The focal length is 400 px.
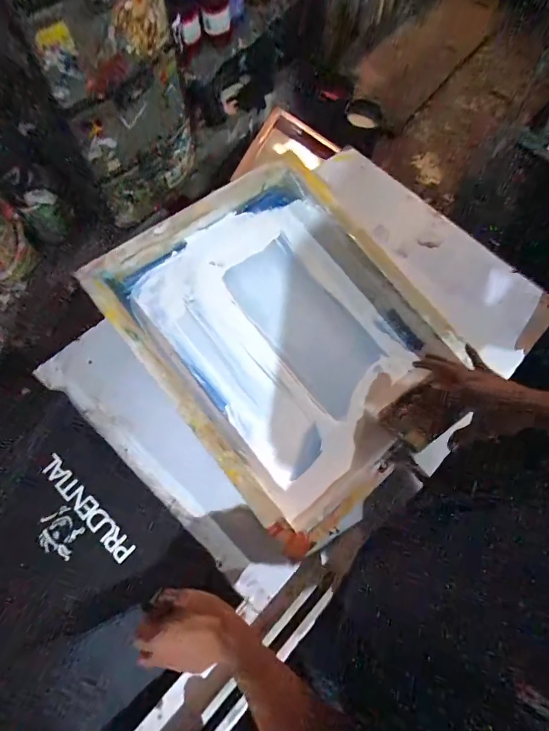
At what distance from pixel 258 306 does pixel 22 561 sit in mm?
526

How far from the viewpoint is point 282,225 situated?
762mm

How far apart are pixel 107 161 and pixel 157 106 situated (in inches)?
9.10

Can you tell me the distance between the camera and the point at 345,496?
59.8cm

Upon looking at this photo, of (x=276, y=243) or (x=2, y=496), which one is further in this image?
(x=276, y=243)

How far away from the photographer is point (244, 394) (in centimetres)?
65.9

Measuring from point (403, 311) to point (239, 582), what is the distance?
529 millimetres

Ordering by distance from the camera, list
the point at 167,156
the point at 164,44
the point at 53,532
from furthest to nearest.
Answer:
the point at 167,156 → the point at 164,44 → the point at 53,532

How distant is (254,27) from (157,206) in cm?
65.6

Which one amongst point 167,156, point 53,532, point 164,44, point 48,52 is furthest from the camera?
point 167,156

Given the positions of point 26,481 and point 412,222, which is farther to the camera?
point 412,222

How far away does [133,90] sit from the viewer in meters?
1.203

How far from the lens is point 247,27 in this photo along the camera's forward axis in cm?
137.6

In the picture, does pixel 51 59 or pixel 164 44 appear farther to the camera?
pixel 164 44

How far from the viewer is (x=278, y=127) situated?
1.680 m

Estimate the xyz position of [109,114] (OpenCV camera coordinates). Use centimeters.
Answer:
(-48.3, -73.3, 119.8)

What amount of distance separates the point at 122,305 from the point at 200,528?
37.4 cm

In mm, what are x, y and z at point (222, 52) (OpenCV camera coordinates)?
(-188, -1132, 1482)

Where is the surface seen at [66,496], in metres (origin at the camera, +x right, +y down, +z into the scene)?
(-0.316, 0.201, 0.604)

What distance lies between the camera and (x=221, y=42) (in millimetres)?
1455

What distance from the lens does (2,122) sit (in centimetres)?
106.7

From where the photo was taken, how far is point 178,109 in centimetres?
134.2

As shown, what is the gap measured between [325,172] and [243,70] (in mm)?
1003
